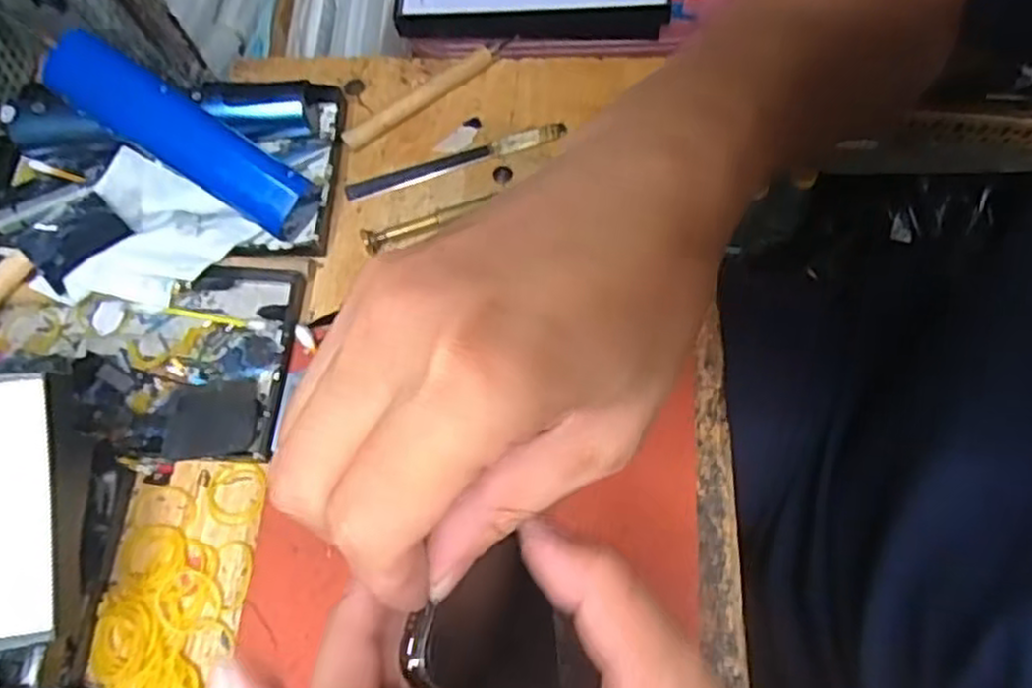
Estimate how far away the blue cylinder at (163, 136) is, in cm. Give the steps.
Edges: (48, 49), (310, 220)
Physical size across the view ≈ 15.8 cm
Size in the image = √((310 − 48)² + (220 − 49)²) = 313 px
Focal length ≈ 730 px
Distance from the camera = focal length × physical size ÷ size in the image = 730 × 15.8 ÷ 313 = 36.8 cm
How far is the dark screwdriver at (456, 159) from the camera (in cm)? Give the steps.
Edges: (345, 196), (566, 127)
Physical size across the view ≈ 13.3 cm
Size in the image = √((566 − 345)² + (196 − 127)²) = 232 px
Distance from the camera = focal length × physical size ÷ size in the image = 730 × 13.3 ÷ 232 = 41.8 cm
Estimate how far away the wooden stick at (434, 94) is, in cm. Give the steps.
Edges: (345, 146), (510, 41)
Physical size across the view ≈ 11.5 cm
Size in the image = √((510 − 345)² + (146 − 41)²) = 196 px
Distance from the camera = focal length × physical size ÷ size in the image = 730 × 11.5 ÷ 196 = 42.8 cm
